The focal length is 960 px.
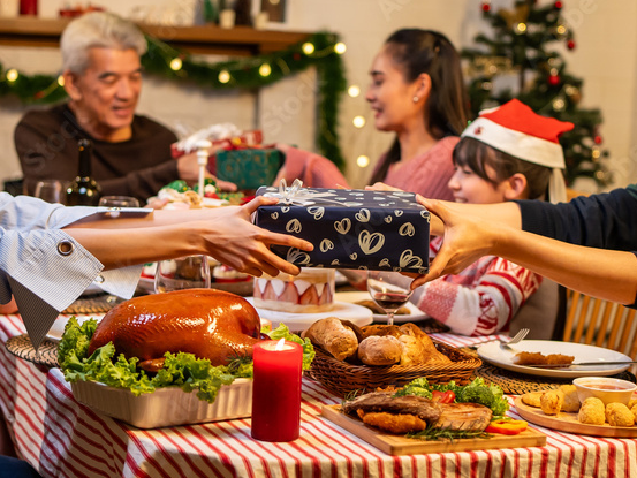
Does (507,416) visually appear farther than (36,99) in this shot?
No

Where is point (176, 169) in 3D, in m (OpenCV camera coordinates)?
(-0.57, -0.28, 3.89)

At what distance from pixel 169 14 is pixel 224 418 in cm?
422

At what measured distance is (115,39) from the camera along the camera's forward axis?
4050 mm

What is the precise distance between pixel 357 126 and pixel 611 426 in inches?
171

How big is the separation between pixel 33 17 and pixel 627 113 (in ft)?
11.4

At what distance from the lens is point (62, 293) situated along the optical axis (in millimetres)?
1584

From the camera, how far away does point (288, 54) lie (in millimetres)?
5393

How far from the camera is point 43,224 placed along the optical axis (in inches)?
83.0

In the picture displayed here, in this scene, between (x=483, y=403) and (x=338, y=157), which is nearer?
(x=483, y=403)

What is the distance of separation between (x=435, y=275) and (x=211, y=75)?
3.82 m

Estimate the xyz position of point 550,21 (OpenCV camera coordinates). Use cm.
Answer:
(121, -114, 501)

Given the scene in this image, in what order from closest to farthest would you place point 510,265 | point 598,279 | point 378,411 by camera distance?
point 378,411 → point 598,279 → point 510,265

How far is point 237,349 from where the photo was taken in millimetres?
1488

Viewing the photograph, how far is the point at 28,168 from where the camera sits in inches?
161

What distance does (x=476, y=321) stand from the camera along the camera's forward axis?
7.14 feet

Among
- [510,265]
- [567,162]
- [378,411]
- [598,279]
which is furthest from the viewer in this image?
[567,162]

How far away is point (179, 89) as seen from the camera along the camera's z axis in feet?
17.9

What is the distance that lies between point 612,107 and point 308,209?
15.2 ft

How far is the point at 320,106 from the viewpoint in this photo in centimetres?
552

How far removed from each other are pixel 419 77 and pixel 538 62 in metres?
1.73

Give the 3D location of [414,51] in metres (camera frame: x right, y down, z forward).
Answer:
(0.35, -0.69, 3.53)

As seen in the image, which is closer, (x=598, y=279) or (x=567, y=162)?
(x=598, y=279)
